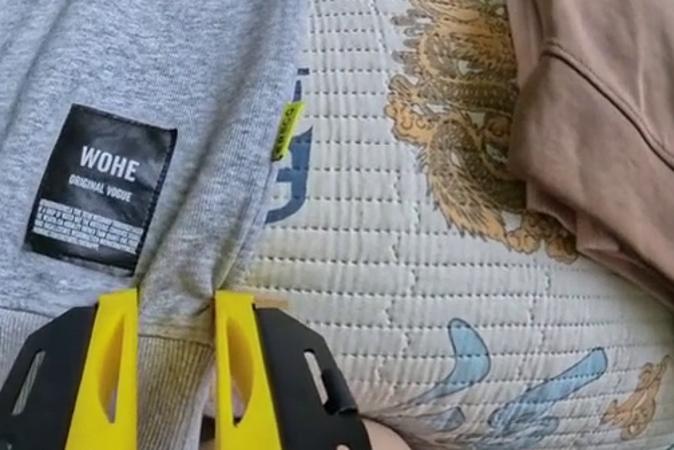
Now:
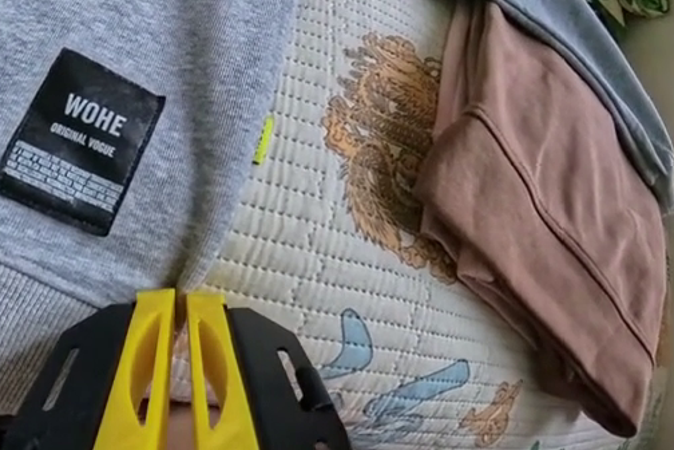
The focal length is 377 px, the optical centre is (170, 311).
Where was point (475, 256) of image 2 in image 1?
[592, 225]
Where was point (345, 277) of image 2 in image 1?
[445, 284]
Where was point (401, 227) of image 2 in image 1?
[503, 208]
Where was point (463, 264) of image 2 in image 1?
[582, 236]
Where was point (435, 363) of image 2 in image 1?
[565, 359]
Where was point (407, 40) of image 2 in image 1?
out of view
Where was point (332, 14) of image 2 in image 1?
out of view
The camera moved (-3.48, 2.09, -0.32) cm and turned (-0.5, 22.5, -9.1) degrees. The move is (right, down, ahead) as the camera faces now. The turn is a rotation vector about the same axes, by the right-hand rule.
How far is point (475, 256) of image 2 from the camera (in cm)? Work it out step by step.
In image 1: (592, 225)
Lens distortion: too large to triangulate
Depth ≈ 20.6 cm
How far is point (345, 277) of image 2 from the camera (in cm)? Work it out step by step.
In image 1: (445, 284)
Lens distortion: too large to triangulate
Depth ≈ 21.0 cm
